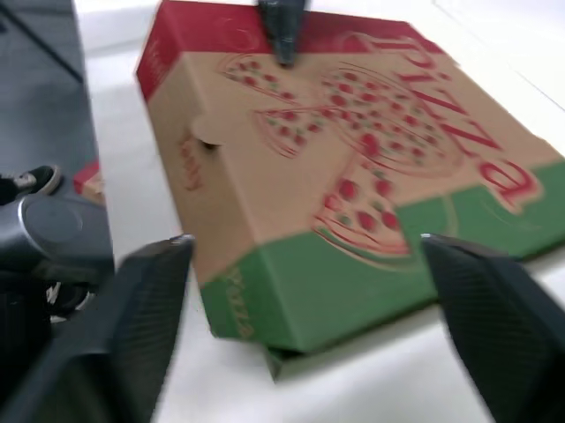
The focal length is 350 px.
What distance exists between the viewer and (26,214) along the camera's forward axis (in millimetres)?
352

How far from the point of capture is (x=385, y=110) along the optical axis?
21.0 cm

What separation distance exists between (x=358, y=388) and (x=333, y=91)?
171 mm

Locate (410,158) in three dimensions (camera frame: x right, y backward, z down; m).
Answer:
(0.072, -0.190, -0.030)

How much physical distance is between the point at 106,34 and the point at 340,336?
1.273 ft

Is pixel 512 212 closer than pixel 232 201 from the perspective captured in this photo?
No

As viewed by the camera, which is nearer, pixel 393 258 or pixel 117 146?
pixel 393 258

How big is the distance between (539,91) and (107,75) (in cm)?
41.8

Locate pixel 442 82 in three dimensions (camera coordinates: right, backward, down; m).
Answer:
(0.117, -0.245, -0.094)

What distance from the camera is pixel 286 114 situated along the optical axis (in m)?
0.186

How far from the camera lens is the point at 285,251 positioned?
140 mm

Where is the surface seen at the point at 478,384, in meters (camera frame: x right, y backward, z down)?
(0.045, -0.077, 0.039)

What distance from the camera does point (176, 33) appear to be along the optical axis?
0.655ft

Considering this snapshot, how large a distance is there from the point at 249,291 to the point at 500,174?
163 mm

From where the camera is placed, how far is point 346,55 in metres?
0.235

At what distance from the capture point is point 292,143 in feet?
0.574

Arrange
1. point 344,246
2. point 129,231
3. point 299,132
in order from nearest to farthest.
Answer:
point 344,246 → point 299,132 → point 129,231

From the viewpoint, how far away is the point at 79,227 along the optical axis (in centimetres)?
38.1

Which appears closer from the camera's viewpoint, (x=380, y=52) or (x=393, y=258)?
(x=393, y=258)

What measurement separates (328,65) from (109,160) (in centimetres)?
18.0

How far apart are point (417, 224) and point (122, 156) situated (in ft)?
0.734

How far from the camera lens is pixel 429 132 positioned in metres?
0.208

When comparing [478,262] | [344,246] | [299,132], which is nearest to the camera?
[478,262]
